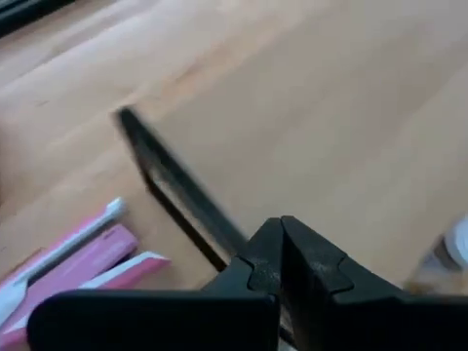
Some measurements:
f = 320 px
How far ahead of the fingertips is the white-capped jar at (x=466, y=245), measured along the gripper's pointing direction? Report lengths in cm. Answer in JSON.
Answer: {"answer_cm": 14.3}
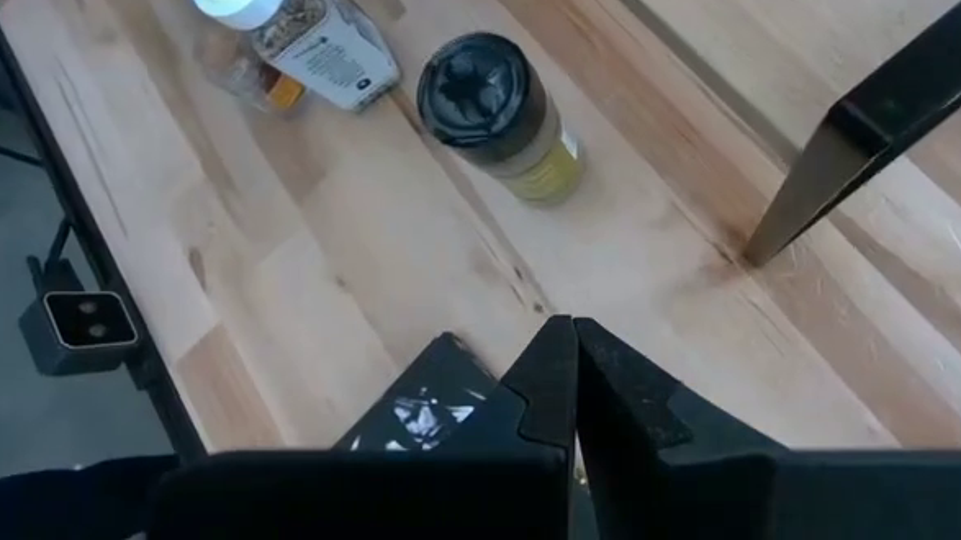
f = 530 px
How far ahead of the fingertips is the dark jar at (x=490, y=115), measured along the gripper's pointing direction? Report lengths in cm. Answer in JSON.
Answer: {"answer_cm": 9.3}
